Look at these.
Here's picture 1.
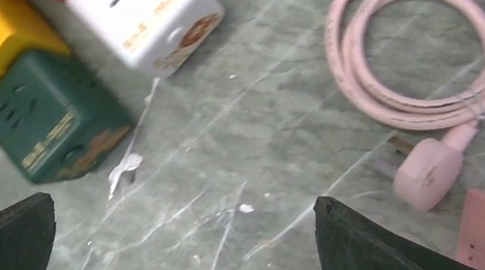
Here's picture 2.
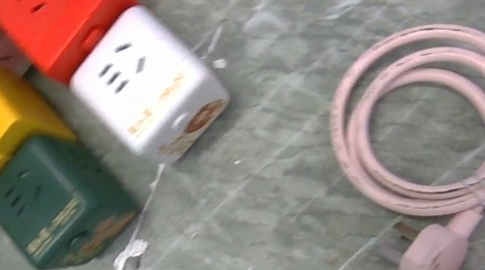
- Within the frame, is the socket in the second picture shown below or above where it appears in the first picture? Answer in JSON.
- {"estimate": "below"}
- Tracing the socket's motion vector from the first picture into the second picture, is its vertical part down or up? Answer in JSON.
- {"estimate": "down"}
